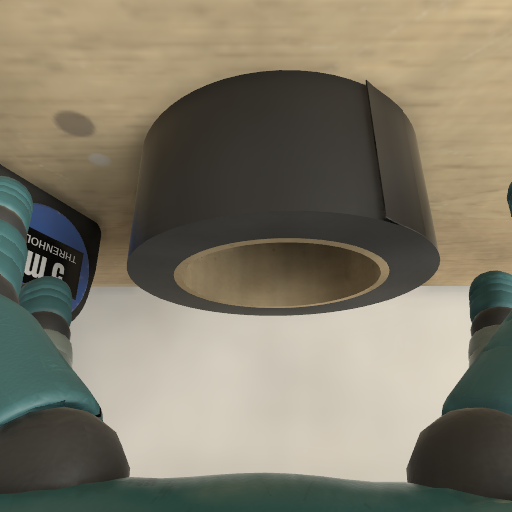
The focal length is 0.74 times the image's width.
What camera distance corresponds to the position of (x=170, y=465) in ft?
0.945

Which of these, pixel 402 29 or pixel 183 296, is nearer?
pixel 402 29

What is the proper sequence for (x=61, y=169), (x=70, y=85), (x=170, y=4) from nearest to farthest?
(x=170, y=4) < (x=70, y=85) < (x=61, y=169)

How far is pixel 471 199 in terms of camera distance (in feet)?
0.609

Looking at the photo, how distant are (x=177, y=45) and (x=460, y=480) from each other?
0.378ft

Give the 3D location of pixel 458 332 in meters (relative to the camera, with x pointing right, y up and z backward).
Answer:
(0.172, -0.065, -0.325)

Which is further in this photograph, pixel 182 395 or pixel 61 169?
pixel 182 395

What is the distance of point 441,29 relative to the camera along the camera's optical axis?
103 millimetres

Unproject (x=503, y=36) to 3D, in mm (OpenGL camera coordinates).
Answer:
(68, 60, -105)

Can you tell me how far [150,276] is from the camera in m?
0.144

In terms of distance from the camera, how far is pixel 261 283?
0.621 ft

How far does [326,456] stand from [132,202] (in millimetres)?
235

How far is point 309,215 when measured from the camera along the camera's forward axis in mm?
100

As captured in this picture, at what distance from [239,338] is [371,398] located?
0.382 feet

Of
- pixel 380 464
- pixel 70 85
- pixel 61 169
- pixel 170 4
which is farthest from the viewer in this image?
pixel 380 464

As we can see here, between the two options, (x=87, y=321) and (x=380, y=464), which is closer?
(x=380, y=464)

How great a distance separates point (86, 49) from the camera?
10.9 centimetres

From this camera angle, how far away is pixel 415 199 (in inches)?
4.52

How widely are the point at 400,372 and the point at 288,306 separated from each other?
17.8 cm

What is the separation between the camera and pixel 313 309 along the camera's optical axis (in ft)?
0.627

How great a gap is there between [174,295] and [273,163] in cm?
8.7

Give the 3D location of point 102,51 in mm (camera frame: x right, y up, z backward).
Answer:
(-44, 58, -109)
